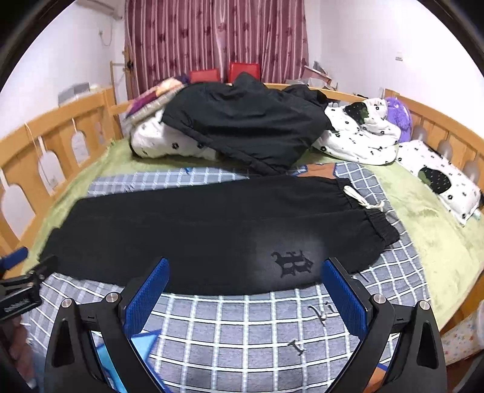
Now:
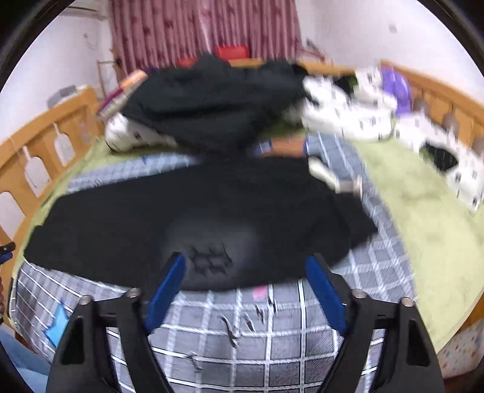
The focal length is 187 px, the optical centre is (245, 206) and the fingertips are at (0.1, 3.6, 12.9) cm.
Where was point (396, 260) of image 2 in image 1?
[412, 266]
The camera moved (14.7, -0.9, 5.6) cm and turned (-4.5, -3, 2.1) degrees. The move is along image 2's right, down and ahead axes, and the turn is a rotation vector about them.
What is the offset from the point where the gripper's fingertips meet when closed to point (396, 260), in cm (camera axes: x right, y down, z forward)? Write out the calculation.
Same point in image 1: (412, 266)
Lens distortion: too large to triangulate
Depth ~ 22.1 cm
Right of the camera ~ 24.5 cm
Down from the camera ~ 8.9 cm
Offset = (right, down, depth) - fingertips = (24.5, 8.9, 22.1) - (0.1, 3.6, 12.9) = (24.4, 5.3, 9.2) cm
Between the fingers? no
